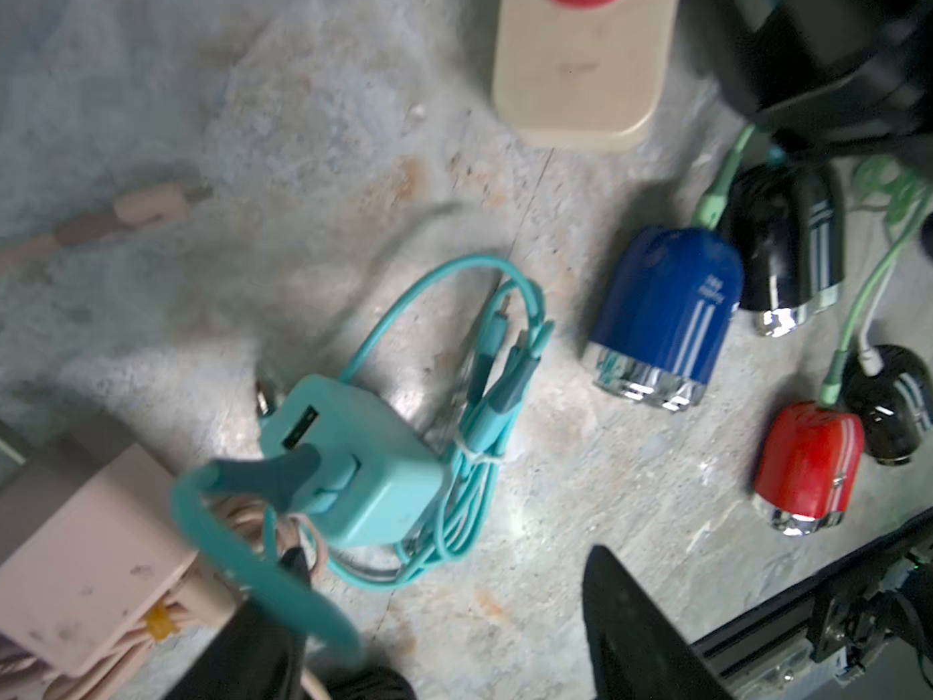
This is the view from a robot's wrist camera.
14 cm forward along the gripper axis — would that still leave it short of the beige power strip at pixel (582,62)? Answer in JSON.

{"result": false}

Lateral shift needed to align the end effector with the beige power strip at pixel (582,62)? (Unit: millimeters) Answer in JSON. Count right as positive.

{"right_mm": 36}

